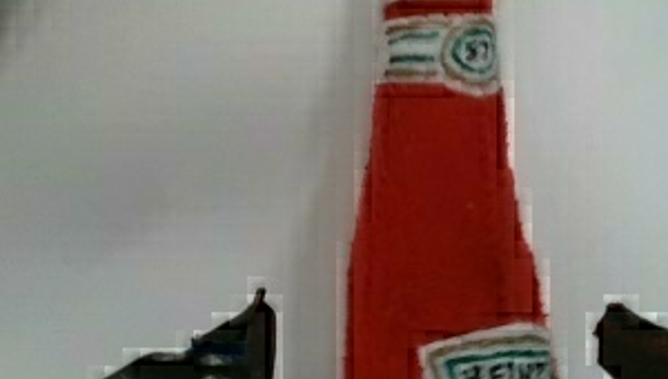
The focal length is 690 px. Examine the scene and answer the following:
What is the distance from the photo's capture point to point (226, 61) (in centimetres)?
20.9

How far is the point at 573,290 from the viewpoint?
0.668 ft

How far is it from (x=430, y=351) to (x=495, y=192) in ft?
0.143

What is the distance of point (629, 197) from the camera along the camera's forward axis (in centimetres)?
20.8

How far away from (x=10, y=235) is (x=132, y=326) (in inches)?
1.83

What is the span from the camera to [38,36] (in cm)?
20.8

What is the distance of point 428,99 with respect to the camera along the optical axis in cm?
18.4

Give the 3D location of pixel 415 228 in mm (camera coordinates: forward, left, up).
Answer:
(175, -21, -10)

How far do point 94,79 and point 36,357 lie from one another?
8.5 centimetres

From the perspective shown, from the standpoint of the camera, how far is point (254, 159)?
0.206 meters

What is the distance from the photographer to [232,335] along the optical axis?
0.134 meters

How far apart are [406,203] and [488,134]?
0.029 metres

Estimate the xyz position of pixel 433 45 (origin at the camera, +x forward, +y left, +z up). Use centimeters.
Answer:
(18.7, -2.7, 3.9)

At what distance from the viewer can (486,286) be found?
17.1cm

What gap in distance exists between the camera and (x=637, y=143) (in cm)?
21.1

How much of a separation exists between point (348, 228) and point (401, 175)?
33 millimetres

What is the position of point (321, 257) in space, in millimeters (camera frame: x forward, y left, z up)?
(204, 4, -20)

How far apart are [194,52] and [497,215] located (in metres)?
0.103
